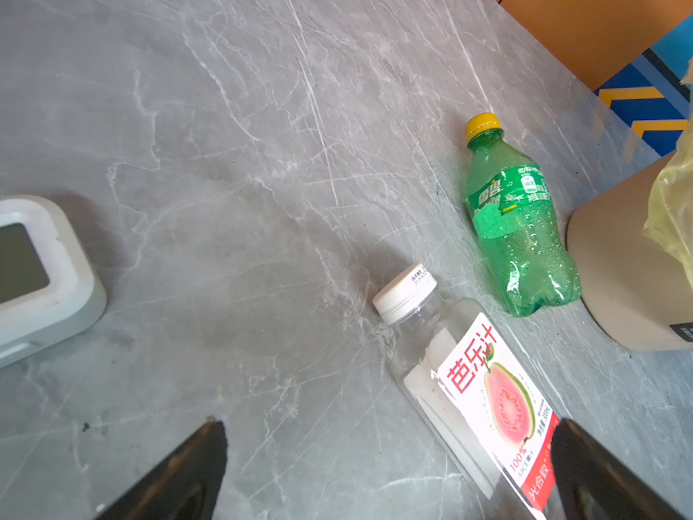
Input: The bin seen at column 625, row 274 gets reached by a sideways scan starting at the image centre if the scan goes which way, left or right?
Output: right
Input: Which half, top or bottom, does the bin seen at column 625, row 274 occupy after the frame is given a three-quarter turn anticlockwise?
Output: bottom
